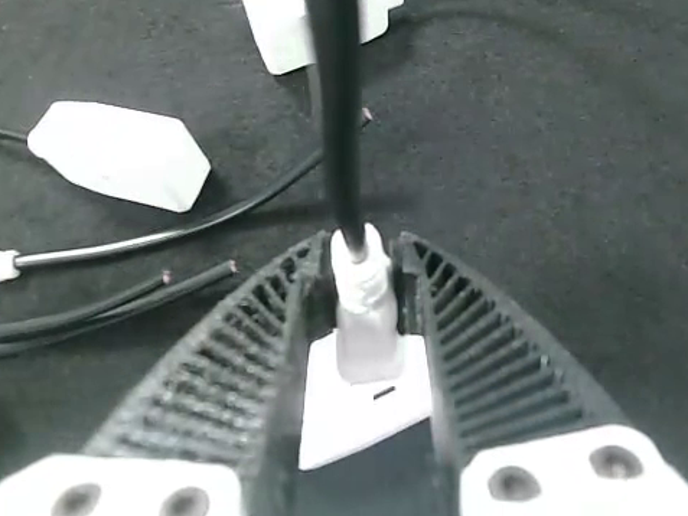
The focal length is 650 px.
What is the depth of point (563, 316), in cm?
19.4
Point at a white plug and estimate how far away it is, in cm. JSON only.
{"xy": [364, 368], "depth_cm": 13.0}
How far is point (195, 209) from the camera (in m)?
0.218
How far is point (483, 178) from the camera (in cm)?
21.7
